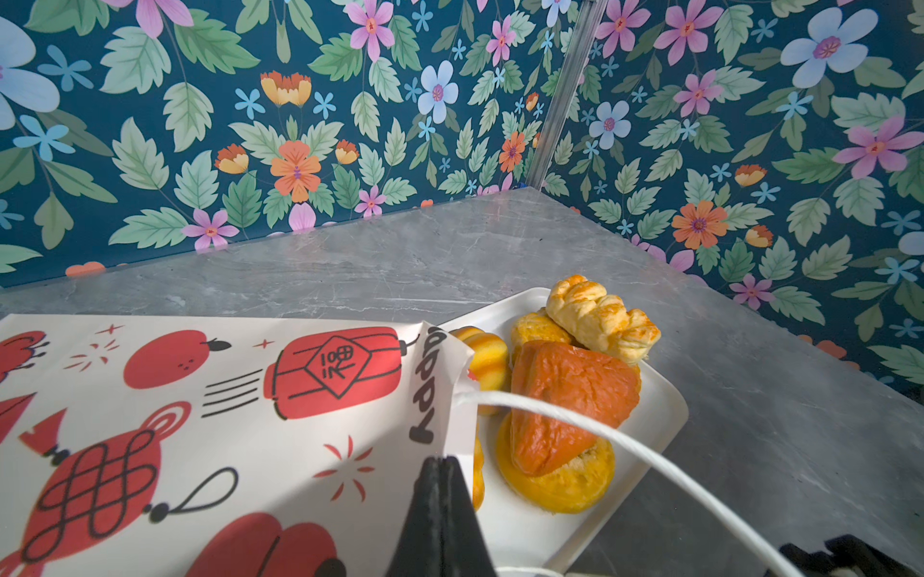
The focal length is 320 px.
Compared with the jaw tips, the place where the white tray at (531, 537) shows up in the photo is lower.
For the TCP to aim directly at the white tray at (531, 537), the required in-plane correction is 6.7 cm right and 17.2 cm down.
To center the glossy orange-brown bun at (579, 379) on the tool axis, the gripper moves 10.8 cm right and 8.1 cm down.
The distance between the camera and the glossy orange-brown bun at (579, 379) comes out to 25.0 cm.
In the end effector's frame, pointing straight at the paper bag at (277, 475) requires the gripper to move down.
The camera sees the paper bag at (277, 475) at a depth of 12.1 cm.
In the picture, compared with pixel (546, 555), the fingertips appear higher.
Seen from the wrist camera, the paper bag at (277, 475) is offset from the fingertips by 6.1 cm left.
